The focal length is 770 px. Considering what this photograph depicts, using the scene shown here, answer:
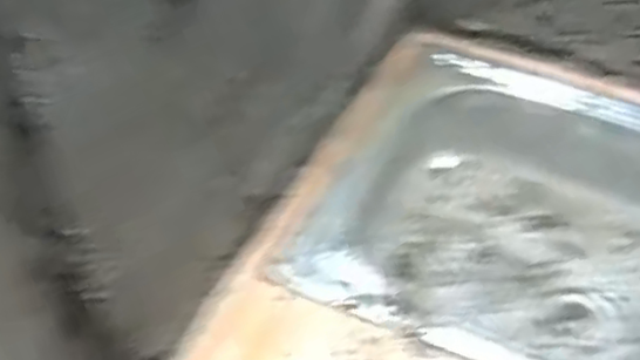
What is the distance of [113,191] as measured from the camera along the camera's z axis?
0.481m

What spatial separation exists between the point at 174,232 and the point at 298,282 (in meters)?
0.143

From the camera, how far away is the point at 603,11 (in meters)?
0.848

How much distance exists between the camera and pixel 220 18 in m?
0.519

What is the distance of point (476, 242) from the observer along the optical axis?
87.9 centimetres

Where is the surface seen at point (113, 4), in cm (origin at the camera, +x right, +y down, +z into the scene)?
(-11.2, -9.6, 42.2)

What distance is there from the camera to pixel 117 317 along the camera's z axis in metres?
0.523

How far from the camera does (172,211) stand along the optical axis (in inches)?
21.24

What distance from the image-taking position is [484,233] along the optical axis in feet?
2.909

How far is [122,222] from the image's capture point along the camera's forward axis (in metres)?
0.496

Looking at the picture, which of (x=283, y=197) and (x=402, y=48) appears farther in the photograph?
(x=402, y=48)

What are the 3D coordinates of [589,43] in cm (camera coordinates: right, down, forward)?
(31.5, -15.9, 87.3)

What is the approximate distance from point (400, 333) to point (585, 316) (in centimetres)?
30.3

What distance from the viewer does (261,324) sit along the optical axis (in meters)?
0.624

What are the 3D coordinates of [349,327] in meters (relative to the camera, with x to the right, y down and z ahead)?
(0.025, 0.117, 0.625)

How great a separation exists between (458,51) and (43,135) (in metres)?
0.609

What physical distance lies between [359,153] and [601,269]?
0.994 feet

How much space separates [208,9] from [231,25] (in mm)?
34

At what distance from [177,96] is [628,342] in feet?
1.784
